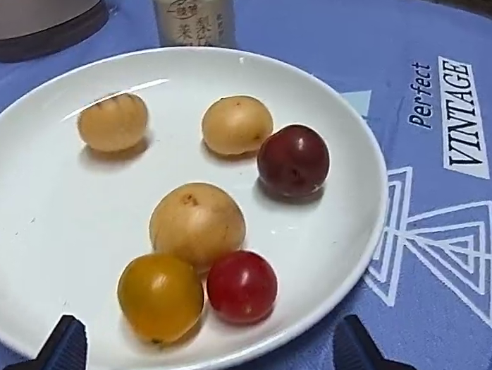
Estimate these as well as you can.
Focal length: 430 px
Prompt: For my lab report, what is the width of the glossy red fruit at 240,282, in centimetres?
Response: 3

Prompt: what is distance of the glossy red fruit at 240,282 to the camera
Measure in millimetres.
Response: 180

